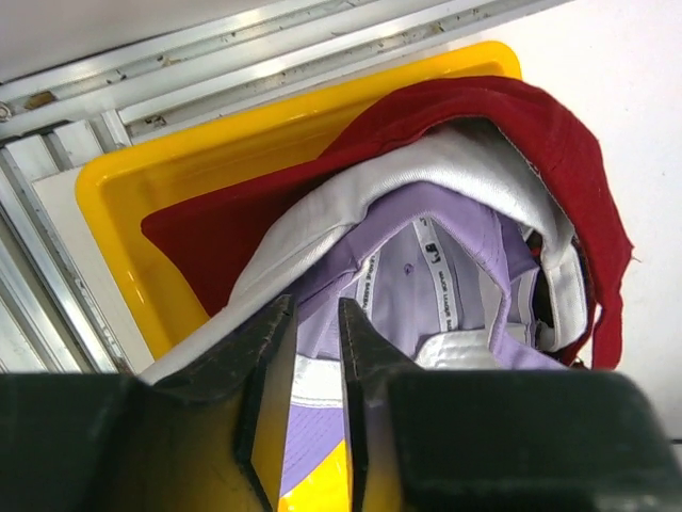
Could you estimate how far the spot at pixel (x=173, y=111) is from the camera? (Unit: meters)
~0.281m.
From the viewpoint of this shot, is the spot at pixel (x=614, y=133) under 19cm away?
Nope.
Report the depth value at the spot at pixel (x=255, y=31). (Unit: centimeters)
~29.8cm.
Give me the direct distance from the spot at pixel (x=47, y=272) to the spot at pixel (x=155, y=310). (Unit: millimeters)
~109mm.
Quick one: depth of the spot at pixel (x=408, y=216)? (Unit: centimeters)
~14.1cm.
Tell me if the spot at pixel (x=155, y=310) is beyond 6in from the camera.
Yep.
